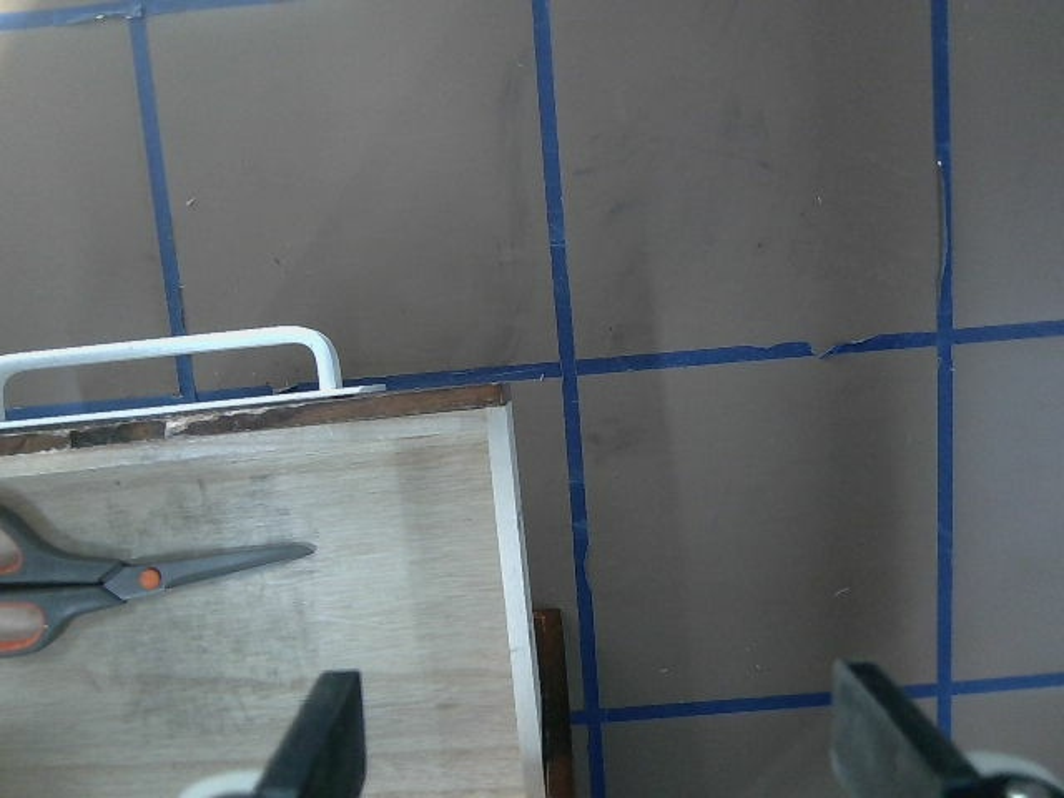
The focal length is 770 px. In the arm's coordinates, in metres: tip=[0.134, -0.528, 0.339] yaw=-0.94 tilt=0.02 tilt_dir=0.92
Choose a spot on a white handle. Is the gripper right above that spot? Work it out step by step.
White handle: pixel (268, 336)
Spot straight below the gripper: (562, 449)
Error right in the image ≈ -0.133 m
Error up in the image ≈ 0.075 m
Image right, in the arm's axes = (cos(yaw), sin(yaw)) = (cos(-0.94), sin(-0.94)) = (0.590, -0.808)
Image up, in the arm's axes = (-sin(yaw), cos(yaw)) = (0.808, 0.590)
Move = error right × image right + error up × image up = -0.133 × (0.590, -0.808) + 0.075 × (0.808, 0.590) = (-0.018, 0.152) m
New position = tip + move = (0.134, -0.528) + (-0.018, 0.152) = (0.116, -0.376) m
Distance to move = √((-0.018)² + 0.152²) = 0.153 m
Lined up (within 0.02 m)? 0.153 ≥ 0.02, so no
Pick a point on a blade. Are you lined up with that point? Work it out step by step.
Blade: pixel (138, 581)
Spot straight below the gripper: (562, 449)
Error right in the image ≈ -0.212 m
Error up in the image ≈ -0.044 m
Image right, in the arm's axes = (cos(yaw), sin(yaw)) = (cos(-0.94), sin(-0.94)) = (0.590, -0.808)
Image up, in the arm's axes = (-sin(yaw), cos(yaw)) = (0.808, 0.590)
Move = error right × image right + error up × image up = -0.212 × (0.590, -0.808) + (-0.044) × (0.808, 0.590) = (-0.161, 0.145) m
New position = tip + move = (0.134, -0.528) + (-0.161, 0.145) = (-0.027, -0.383) m
Distance to move = √((-0.161)² + 0.145²) = 0.217 m
Lined up (within 0.02 m)? 0.217 ≥ 0.02, so no
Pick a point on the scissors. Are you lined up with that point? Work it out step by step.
Scissors: pixel (50, 586)
Spot straight below the gripper: (562, 449)
Error right in the image ≈ -0.256 m
Error up in the image ≈ -0.046 m
Image right, in the arm's axes = (cos(yaw), sin(yaw)) = (cos(-0.94), sin(-0.94)) = (0.590, -0.808)
Image up, in the arm's axes = (-sin(yaw), cos(yaw)) = (0.808, 0.590)
Move = error right × image right + error up × image up = -0.256 × (0.590, -0.808) + (-0.046) × (0.808, 0.590) = (-0.188, 0.180) m
New position = tip + move = (0.134, -0.528) + (-0.188, 0.180) = (-0.054, -0.348) m
Distance to move = √((-0.188)² + 0.180²) = 0.260 m
Lined up (within 0.02 m)? 0.260 ≥ 0.02, so no
